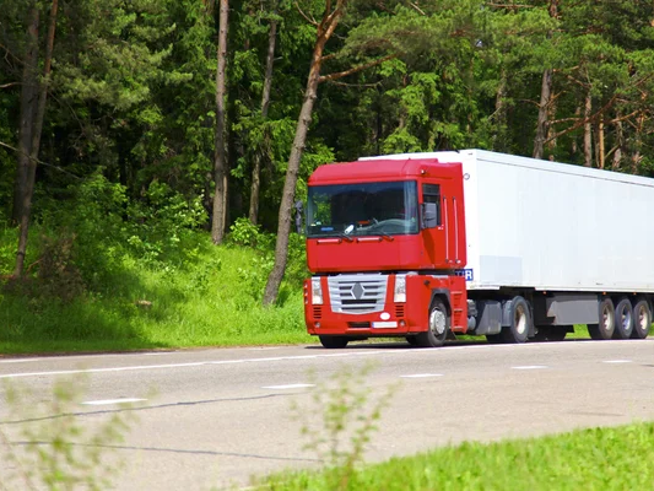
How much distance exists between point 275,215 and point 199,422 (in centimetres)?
4487

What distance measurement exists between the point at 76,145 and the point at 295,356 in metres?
28.3

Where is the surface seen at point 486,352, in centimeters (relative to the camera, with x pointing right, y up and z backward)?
(271, -183, -2316)

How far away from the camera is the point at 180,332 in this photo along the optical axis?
96.3ft

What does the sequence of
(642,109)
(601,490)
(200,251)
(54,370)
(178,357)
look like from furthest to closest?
(642,109) > (200,251) > (178,357) > (54,370) > (601,490)

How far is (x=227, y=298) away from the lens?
3418 cm

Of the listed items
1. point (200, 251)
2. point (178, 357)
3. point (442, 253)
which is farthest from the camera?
point (200, 251)

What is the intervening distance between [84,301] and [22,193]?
809 centimetres

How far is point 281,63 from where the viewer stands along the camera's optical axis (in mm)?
52995

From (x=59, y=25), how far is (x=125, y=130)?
1676 centimetres

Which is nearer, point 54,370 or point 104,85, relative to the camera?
point 54,370

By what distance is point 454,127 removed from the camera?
53.4 meters

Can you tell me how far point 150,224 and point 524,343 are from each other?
1299 cm

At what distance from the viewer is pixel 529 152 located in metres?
67.2

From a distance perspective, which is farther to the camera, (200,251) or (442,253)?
(200,251)

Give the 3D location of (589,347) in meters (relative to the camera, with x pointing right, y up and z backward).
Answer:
(4.96, -1.93, -25.72)

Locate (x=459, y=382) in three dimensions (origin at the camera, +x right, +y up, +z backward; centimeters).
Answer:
(158, -163, -1619)

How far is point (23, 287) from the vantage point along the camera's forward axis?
2910 centimetres

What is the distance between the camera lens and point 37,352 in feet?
77.7

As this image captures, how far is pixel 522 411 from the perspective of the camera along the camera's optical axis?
12.7 m

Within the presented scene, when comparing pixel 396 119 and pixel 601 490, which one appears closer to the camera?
pixel 601 490

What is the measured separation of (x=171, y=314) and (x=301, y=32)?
2219 cm

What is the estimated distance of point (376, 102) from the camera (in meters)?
54.8
